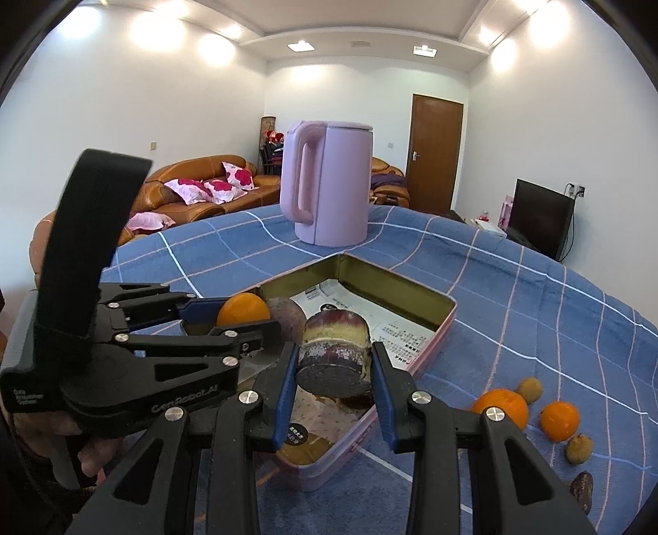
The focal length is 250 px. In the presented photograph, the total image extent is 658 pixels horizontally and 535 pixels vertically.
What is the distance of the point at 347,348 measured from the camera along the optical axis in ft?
0.325

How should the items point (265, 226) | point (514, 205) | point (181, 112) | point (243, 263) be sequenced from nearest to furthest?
point (243, 263) → point (265, 226) → point (514, 205) → point (181, 112)

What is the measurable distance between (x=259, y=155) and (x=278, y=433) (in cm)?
462.8

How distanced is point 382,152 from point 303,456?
4307 mm

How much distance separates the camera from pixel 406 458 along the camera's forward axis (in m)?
0.131

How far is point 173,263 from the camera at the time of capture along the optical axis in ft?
1.039

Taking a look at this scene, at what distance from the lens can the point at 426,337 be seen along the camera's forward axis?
0.762 ft

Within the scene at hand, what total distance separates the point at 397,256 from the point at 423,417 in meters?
0.356

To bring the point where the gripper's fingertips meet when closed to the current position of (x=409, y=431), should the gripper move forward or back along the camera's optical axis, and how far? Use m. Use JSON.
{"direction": "back", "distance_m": 0.065}

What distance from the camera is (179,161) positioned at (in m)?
2.119

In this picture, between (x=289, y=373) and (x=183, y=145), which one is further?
(x=183, y=145)

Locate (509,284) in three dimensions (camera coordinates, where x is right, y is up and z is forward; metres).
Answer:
(0.268, -0.003, 0.314)

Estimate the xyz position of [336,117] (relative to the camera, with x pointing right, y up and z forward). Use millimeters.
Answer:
(73, 2741, 3551)

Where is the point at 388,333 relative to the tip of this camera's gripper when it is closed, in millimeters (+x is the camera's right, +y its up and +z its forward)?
(55, -13, 110)

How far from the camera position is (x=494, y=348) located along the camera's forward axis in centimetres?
22.0

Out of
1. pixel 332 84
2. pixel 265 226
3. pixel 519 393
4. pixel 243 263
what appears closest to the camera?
pixel 519 393

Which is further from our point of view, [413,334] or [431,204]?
[431,204]

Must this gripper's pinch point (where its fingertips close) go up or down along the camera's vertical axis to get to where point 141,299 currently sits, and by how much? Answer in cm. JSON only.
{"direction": "up", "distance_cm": 2.6}

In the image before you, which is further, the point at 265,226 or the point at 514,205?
the point at 514,205

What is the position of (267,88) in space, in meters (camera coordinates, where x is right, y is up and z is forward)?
(-1.157, 3.506, 3.441)

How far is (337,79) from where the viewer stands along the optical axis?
3.212m

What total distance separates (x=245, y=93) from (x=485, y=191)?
149.97 inches

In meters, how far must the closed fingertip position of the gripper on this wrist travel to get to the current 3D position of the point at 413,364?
0.056

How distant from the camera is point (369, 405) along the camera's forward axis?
165mm

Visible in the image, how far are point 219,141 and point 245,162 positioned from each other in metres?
0.518

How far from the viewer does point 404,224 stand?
0.450m
